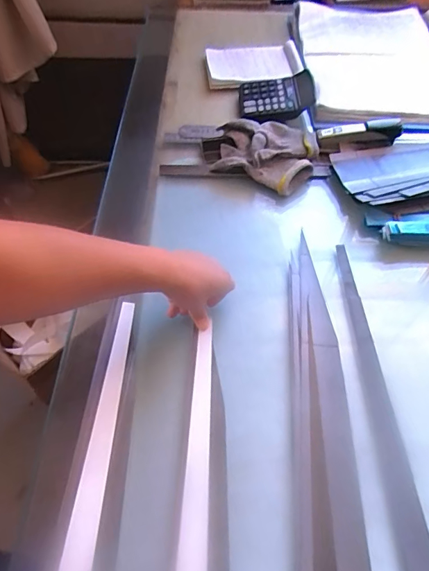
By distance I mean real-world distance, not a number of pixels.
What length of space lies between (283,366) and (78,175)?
6.006 feet

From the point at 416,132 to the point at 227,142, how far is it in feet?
1.197

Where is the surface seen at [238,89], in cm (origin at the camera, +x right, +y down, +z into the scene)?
(5.2, -42.6, 91.8)

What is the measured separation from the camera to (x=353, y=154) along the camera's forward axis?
2.461 ft

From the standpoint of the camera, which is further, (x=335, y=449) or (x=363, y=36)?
(x=363, y=36)

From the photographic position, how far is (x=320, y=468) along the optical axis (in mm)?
458

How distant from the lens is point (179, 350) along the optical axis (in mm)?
530

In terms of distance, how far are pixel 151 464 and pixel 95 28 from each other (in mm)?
1570

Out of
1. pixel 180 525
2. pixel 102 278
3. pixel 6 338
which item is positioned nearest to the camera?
pixel 102 278

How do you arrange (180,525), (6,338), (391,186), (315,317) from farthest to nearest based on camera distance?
1. (6,338)
2. (391,186)
3. (315,317)
4. (180,525)

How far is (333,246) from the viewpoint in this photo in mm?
649

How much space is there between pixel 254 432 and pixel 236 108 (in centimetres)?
69.5

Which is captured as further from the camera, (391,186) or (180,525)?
(391,186)

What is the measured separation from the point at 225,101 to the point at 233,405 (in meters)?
0.684

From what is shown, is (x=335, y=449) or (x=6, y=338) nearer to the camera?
(x=335, y=449)

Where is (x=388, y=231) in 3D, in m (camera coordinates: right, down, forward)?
(0.266, -0.083, 0.645)

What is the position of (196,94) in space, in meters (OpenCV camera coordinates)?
(-0.041, -0.422, 0.931)

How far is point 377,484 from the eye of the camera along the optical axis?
0.446m

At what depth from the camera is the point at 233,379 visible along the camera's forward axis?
0.531 meters

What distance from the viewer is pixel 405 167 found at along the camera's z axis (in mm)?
747

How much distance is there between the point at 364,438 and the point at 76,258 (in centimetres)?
36.2

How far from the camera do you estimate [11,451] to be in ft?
4.190

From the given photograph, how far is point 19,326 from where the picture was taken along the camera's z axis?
1.042m
